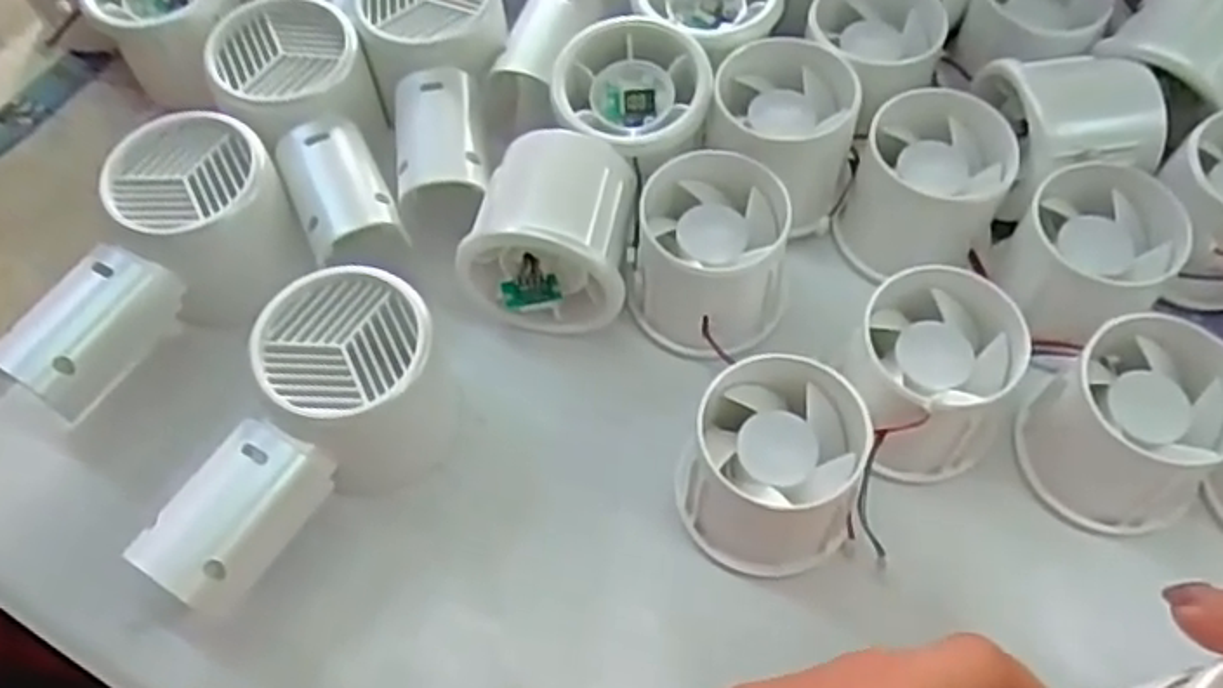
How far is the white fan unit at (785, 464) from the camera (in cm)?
31.8
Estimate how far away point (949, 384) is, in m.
0.302
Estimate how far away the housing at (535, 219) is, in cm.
35.6
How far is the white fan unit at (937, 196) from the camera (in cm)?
36.6
